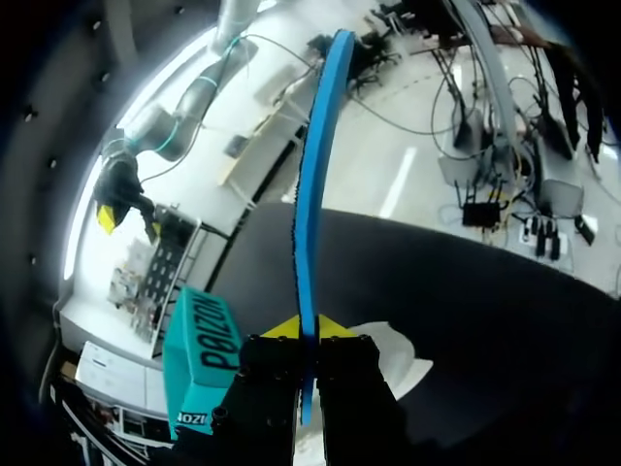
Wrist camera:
Would you say the point at (215, 257) sits under 1.6 m away from the camera?

No.

From the camera, how far is the point at (223, 216)? Roughly is fine.

2.8 m.

Along the viewing direction, how far away is the point at (261, 101)? Roughly is fine.

2.7 m.

Depth reading at the point at (290, 87)? Roughly is fine.

2.6 m.

Depth estimate for the point at (260, 170), please. Roughly is fine.

3.0 m.

Tell me the distance from the viewpoint to the point at (216, 201). Roughly is fine.

2.7 m.

